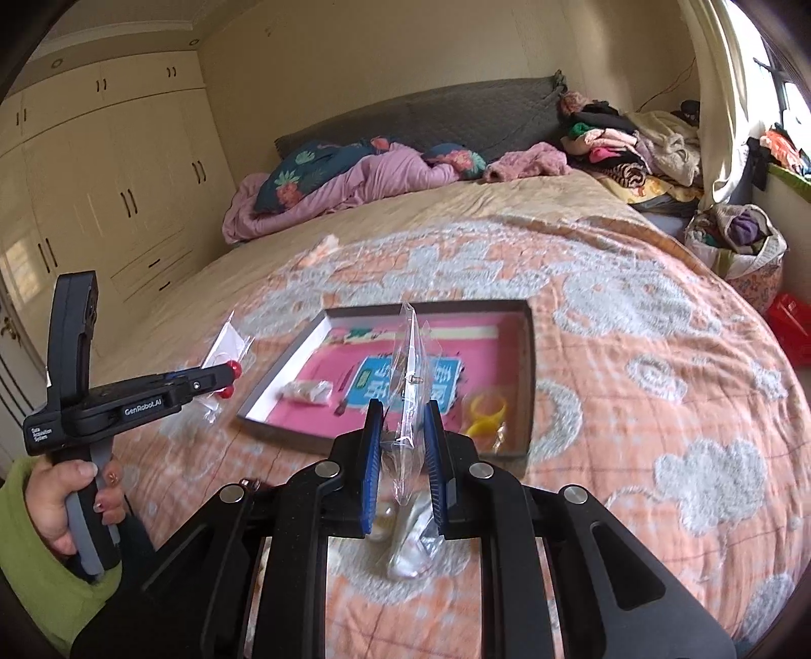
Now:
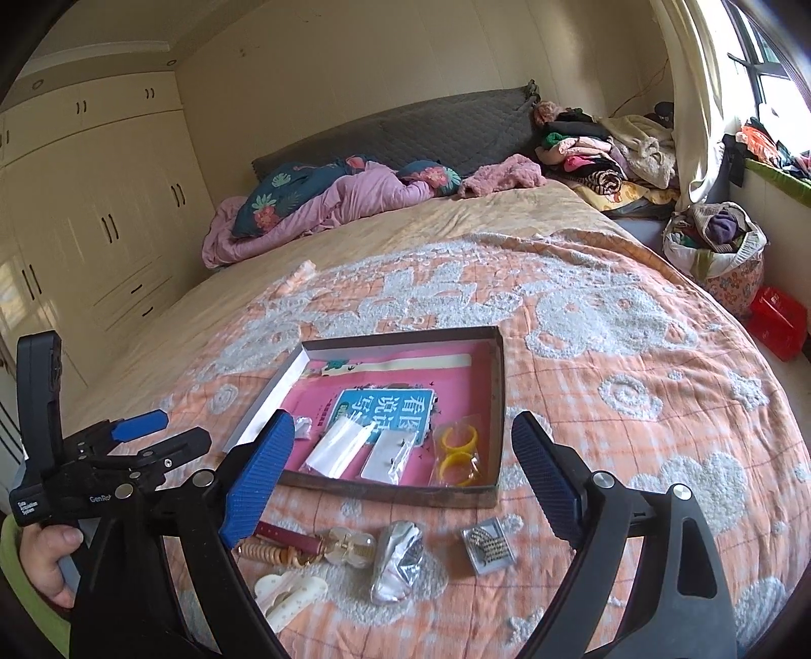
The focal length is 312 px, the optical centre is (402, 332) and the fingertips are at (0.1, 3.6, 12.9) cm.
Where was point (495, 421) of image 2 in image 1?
[523, 392]
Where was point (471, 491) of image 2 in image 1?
[501, 459]
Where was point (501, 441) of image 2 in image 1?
[531, 411]
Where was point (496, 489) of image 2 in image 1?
[526, 458]
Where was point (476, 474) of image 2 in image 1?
[502, 443]
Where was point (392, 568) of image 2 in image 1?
[413, 540]
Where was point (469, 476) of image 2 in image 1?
[494, 445]
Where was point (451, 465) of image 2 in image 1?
[477, 433]
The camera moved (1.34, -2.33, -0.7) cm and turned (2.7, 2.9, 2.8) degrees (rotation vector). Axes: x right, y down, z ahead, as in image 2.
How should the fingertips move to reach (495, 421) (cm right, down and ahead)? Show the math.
Match in image 1: (523, 392)
Lens distortion: too large to triangulate
Depth by eye: about 29.5 cm
Right of the camera: about 9.3 cm
Down from the camera: about 8.9 cm
Offset = (right, down, depth) - fingertips = (9.3, 8.9, 29.5) - (0.1, 3.6, 12.9) = (9.2, 5.3, 16.6) cm
Between the fingers? no
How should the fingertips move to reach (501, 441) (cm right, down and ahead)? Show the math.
Match in image 1: (531, 411)
Lens distortion: too large to triangulate
Depth by eye: about 24.8 cm
Right of the camera: about 8.5 cm
Down from the camera: about 9.3 cm
Offset = (right, down, depth) - fingertips = (8.5, 9.3, 24.8) - (0.1, 3.6, 12.9) = (8.4, 5.7, 11.9) cm
Between the fingers? no
